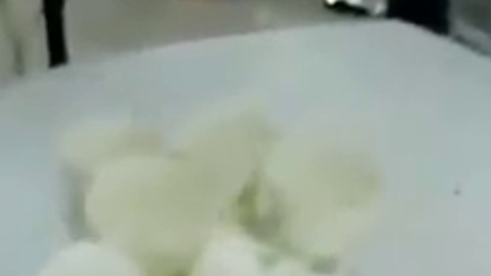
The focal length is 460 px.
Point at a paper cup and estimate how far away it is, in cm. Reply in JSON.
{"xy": [317, 190], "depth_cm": 25.3}
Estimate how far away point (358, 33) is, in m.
0.87
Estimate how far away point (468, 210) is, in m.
0.38
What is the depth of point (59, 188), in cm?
38.3
